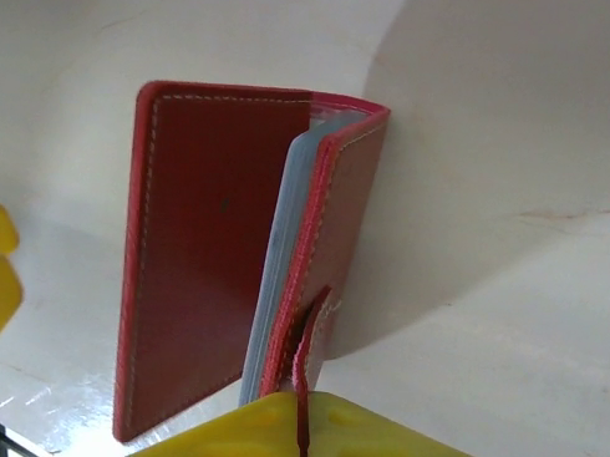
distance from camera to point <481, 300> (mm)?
approximately 155 millimetres

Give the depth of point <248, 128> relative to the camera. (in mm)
approximately 132 millimetres

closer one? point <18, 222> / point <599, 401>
point <599, 401>

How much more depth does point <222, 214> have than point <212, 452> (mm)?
approximately 65 millimetres

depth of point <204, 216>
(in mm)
approximately 128 millimetres

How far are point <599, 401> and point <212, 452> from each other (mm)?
approximately 131 millimetres

